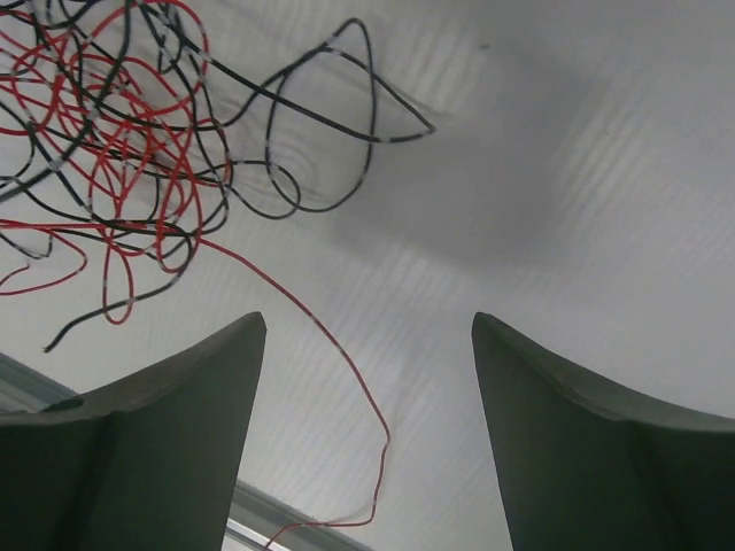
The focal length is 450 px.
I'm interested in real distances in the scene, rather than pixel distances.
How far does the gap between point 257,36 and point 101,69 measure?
6.9 cm

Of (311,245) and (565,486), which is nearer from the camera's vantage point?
(565,486)

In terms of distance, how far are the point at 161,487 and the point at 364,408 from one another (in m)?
0.144

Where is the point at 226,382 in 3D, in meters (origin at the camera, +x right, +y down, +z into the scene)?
(-0.036, 0.026, 0.113)

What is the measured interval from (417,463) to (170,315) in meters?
0.144

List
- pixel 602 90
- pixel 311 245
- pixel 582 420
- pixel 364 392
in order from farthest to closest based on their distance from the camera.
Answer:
pixel 364 392 > pixel 311 245 > pixel 602 90 > pixel 582 420

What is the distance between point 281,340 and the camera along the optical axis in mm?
212

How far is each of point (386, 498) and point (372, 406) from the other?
0.206 feet

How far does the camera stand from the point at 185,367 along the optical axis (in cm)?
9.9

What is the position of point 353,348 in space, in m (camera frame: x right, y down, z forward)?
(-0.007, 0.030, 0.203)

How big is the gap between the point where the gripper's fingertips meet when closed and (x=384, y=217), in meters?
0.049

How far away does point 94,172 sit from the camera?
197mm

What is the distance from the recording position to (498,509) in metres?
0.224

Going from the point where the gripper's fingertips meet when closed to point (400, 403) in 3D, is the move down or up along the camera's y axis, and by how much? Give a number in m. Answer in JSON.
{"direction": "down", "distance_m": 0.040}

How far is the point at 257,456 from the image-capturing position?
9.91 inches

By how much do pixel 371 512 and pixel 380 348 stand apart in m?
0.110

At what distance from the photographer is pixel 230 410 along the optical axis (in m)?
0.117

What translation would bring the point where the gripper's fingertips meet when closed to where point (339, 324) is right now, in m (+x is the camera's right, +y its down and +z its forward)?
(-0.012, 0.001, 0.050)

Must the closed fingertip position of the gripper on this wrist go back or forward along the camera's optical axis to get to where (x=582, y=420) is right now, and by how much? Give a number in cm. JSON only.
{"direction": "back", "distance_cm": 7.4}

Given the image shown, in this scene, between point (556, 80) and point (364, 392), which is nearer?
point (556, 80)

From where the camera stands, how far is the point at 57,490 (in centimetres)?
5.6

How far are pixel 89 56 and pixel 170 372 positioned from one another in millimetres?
148

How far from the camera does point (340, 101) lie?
0.160 meters

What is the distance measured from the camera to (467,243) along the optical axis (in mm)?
170

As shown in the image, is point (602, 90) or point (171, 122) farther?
point (171, 122)

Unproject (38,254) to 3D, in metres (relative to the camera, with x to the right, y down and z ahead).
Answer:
(-0.169, -0.014, 0.227)

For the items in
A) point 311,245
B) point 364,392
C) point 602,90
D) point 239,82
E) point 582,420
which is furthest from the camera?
point 364,392
